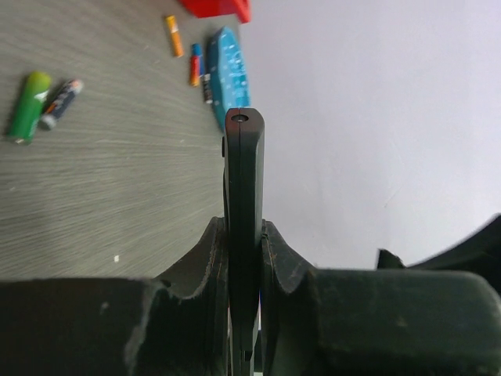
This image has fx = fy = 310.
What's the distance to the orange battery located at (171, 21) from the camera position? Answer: 0.341 meters
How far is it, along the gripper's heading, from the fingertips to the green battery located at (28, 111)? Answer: 0.055 meters
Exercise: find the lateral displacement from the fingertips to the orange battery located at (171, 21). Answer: left: 0.084 meters
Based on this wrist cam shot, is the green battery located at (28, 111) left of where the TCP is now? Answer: yep
